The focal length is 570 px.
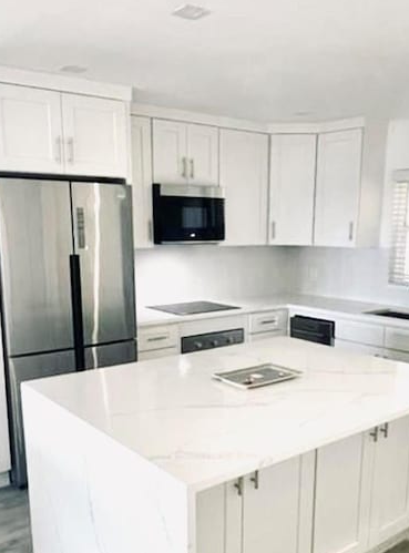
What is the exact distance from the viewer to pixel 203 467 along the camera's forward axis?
1.54 m

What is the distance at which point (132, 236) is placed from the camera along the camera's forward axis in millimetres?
3657

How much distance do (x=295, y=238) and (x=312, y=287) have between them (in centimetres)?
64

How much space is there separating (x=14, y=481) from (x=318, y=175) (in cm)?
329

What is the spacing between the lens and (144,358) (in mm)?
3864

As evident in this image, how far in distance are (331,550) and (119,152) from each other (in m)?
2.58

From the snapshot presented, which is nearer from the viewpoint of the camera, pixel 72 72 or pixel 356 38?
pixel 356 38

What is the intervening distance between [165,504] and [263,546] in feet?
2.16

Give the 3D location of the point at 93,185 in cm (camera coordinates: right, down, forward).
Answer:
(-65, -52, 346)

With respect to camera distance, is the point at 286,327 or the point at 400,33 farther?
the point at 286,327

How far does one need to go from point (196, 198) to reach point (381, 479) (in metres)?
2.57

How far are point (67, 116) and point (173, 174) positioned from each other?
3.47 feet

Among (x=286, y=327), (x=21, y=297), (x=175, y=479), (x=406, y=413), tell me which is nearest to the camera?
(x=175, y=479)

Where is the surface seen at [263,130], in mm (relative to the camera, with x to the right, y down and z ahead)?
(488, -1186, 4842)

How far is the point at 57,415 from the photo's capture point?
208 cm

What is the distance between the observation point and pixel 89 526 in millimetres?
1962

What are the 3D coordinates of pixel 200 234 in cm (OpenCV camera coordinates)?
(-3, -31, 438)

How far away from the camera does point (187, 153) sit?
436 centimetres

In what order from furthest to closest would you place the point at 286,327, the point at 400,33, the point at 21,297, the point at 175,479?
the point at 286,327 → the point at 21,297 → the point at 400,33 → the point at 175,479

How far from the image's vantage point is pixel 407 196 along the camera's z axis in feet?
14.8

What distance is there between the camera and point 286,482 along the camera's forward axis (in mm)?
2016

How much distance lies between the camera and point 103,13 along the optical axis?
238cm

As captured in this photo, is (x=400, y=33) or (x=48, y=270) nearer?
(x=400, y=33)
